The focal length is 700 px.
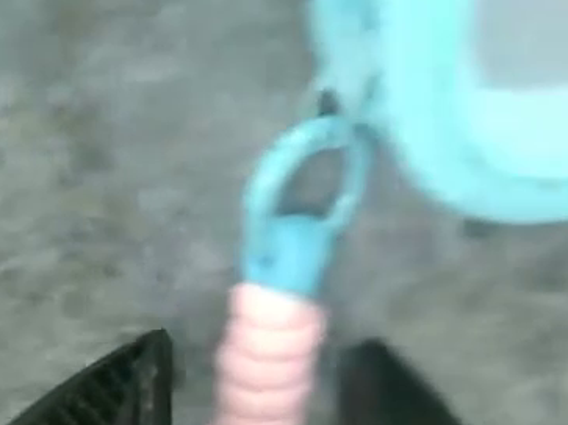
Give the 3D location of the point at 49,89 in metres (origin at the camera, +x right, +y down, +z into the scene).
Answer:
(-0.034, -0.018, 0.101)

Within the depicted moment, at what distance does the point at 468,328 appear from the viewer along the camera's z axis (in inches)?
4.64

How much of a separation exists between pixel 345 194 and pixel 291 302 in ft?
0.061

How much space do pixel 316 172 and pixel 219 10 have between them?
0.028m

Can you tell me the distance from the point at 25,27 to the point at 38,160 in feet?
0.063

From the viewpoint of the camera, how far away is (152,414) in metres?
0.110

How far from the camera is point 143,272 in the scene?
0.111 metres

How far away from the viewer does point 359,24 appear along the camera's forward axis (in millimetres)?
99

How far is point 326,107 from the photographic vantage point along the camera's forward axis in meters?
0.105

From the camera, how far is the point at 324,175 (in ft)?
0.357

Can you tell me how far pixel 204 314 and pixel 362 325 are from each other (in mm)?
26

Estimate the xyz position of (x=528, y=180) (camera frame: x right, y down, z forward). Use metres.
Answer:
(0.035, -0.004, 0.105)

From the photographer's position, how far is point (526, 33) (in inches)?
4.08

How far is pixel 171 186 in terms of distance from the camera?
4.22 inches

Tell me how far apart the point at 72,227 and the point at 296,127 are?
38 mm

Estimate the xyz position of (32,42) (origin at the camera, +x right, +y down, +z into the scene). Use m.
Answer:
(-0.036, -0.024, 0.099)

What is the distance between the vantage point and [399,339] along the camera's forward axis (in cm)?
11.8

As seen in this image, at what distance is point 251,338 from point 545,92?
0.184 ft
